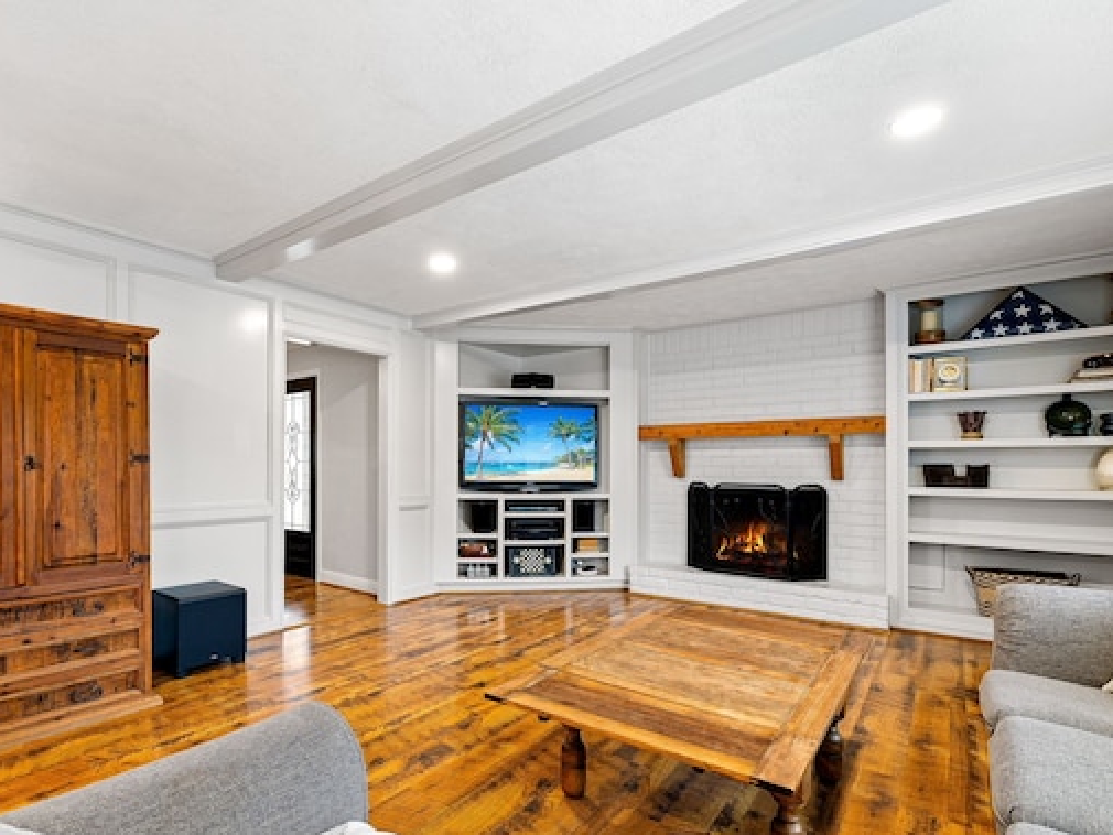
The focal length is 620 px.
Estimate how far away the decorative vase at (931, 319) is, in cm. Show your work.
Opposite edges: (929, 298), (929, 344)
True size ≈ 30.7 cm
Size in pixels = 344 - 298 = 46 px
Distance = focal length · true size / size in pixels = 620 · 30.7 / 46 = 413.8 cm
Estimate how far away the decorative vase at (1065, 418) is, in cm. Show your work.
Opposite edges: (1043, 415), (1092, 415)
True size ≈ 29.6 cm
Size in pixels = 1092 - 1043 = 49 px
Distance = focal length · true size / size in pixels = 620 · 29.6 / 49 = 374.5 cm
